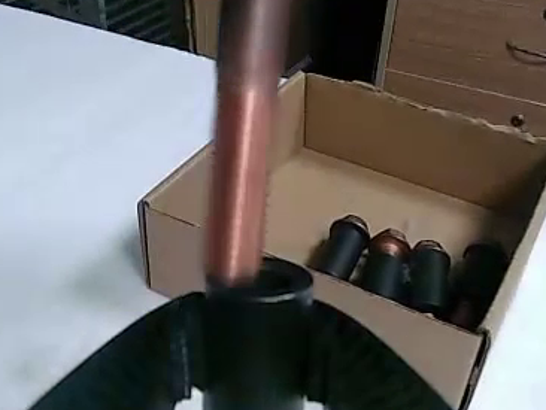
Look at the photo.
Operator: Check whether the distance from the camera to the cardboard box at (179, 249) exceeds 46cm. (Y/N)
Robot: N
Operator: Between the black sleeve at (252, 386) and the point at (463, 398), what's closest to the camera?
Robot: the black sleeve at (252, 386)
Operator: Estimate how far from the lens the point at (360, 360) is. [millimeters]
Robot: ~114mm
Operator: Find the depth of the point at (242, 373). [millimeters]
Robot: ~123mm
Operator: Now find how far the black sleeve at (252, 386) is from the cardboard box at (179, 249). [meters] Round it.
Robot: ~0.18m
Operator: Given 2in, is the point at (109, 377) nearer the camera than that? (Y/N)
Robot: N
